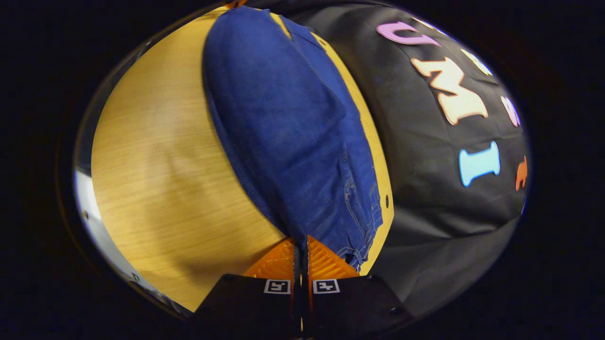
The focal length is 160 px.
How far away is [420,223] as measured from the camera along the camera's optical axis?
23.40 inches

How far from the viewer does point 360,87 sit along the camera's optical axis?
57.9 cm

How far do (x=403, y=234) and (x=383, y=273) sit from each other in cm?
29.0

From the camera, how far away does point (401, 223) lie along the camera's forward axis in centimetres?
67.2

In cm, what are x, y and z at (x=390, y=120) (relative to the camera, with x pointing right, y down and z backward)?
(39.0, -27.1, -55.6)

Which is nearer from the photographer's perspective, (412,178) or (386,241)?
(412,178)

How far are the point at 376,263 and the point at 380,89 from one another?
1.021 meters

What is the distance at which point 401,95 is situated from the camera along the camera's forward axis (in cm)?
46.5

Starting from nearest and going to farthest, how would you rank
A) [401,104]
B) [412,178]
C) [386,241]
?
[401,104], [412,178], [386,241]

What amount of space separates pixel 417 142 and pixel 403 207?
0.379 m

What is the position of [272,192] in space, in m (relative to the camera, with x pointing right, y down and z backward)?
(-0.026, 0.019, -0.127)

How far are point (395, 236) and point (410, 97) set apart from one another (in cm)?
84.5

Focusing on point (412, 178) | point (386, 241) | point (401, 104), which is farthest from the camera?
point (386, 241)

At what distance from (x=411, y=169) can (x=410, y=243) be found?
0.524m

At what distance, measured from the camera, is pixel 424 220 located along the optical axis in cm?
57.7

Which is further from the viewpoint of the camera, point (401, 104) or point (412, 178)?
point (412, 178)

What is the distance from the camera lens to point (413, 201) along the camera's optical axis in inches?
23.49

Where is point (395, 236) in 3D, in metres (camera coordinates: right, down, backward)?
(0.555, 0.432, -0.710)

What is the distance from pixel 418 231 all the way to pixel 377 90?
869 millimetres

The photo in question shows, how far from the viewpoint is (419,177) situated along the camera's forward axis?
1.769 ft

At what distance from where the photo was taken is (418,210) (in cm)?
59.0

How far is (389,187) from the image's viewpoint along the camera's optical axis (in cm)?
61.6
